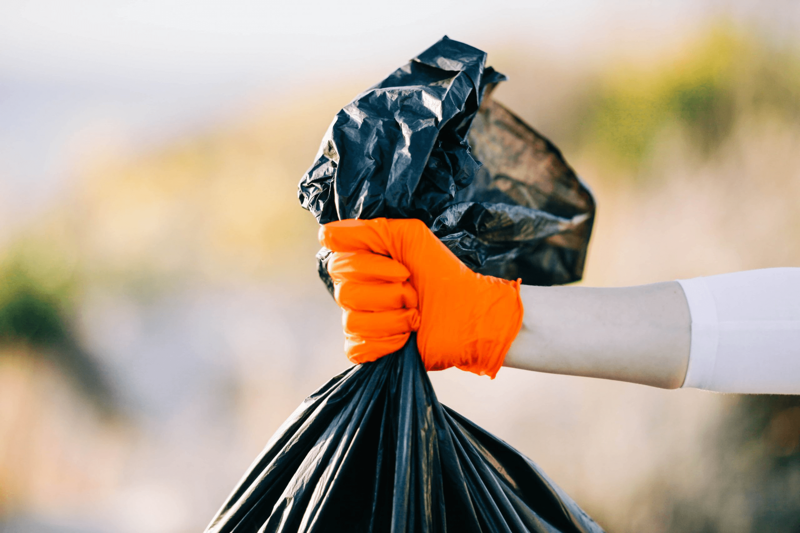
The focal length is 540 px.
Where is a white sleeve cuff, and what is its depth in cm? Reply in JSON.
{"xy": [701, 333], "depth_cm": 31.7}
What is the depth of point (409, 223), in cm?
32.7
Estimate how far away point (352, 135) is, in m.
0.33
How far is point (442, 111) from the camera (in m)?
0.32
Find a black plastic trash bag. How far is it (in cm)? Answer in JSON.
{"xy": [448, 173], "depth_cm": 33.5}
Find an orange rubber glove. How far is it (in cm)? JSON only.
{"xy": [417, 296], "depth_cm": 33.5}
